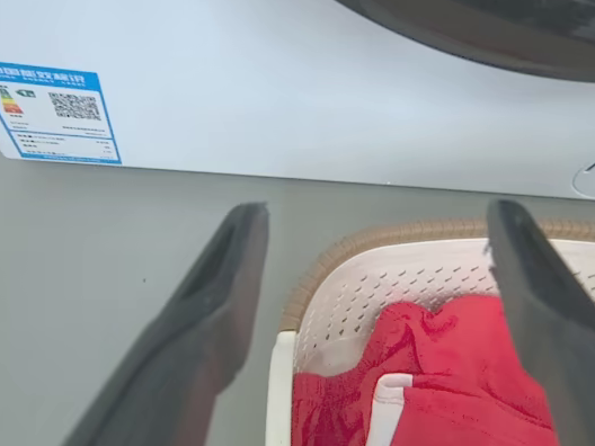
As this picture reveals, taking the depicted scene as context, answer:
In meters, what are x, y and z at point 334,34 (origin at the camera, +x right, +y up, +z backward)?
(0.018, 0.100, -0.281)

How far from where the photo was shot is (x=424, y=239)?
1.017 feet

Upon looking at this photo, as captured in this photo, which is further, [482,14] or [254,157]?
[254,157]

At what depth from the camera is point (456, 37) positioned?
0.235 meters

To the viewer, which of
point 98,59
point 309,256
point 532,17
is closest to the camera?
point 532,17

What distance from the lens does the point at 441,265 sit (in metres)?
0.333

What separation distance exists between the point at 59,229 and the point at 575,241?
14.00 inches

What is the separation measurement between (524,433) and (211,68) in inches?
10.92

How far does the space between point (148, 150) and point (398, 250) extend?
0.649 ft

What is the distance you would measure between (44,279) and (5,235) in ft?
0.154

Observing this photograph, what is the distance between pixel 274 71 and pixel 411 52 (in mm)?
81

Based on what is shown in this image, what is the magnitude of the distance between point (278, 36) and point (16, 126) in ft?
0.655

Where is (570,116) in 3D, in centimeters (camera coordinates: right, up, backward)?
(18.5, 7.1, -34.6)

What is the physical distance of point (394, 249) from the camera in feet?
1.027

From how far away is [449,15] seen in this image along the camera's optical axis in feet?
0.739

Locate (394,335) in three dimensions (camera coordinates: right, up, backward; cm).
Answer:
(6.2, -7.1, -35.8)

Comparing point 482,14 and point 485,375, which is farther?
point 485,375

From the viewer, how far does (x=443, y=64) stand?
0.299 m

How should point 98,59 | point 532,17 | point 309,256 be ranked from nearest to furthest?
point 532,17 → point 98,59 → point 309,256

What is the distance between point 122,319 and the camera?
40.8 cm

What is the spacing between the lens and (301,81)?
1.057ft

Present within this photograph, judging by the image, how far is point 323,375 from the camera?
0.367 metres

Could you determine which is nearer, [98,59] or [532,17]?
[532,17]
